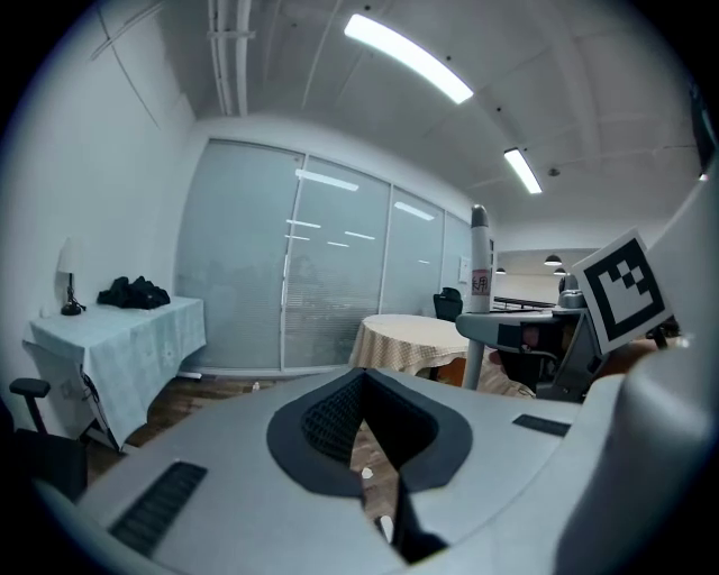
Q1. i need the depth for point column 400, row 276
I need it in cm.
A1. ~214.3 cm

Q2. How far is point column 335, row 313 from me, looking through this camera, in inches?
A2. ~70.6 in

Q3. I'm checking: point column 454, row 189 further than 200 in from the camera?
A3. nope

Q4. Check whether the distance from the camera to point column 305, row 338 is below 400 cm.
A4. yep

